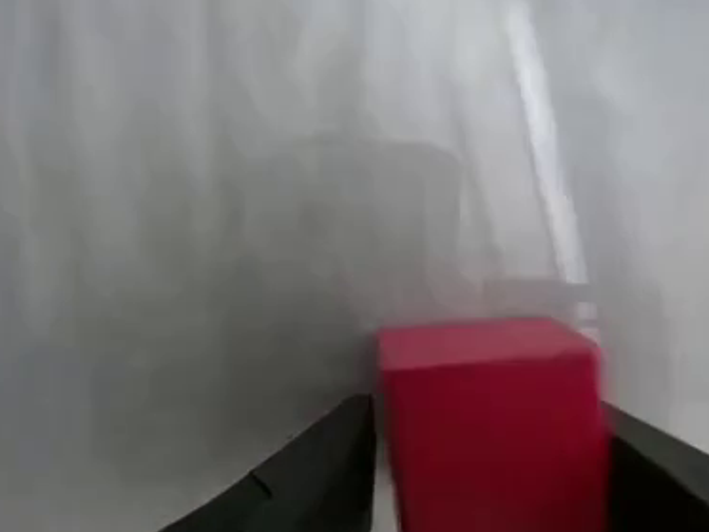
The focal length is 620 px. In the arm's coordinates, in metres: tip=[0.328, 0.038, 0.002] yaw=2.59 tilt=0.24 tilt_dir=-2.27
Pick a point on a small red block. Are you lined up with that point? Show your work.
Small red block: pixel (485, 439)
Where the gripper would land: (474, 429)
Error right in the picture ≈ -0.002 m
Error up in the picture ≈ 0.005 m
Picture right, in the arm's axes = (cos(yaw), sin(yaw)) = (cos(2.59), sin(2.59)) = (-0.852, 0.524)
Picture up, in the arm's axes = (-sin(yaw), cos(yaw)) = (-0.524, -0.852)
Move = error right × picture right + error up × picture up = -0.002 × (-0.852, 0.524) + 0.005 × (-0.524, -0.852) = (-0.001, -0.005) m
New position = tip + move = (0.328, 0.038) + (-0.001, -0.005) = (0.327, 0.033) m
Distance to move = √((-0.001)² + (-0.005)²) = 0.005 m
Lined up (within 0.02 m)? 0.005 < 0.02, so yes
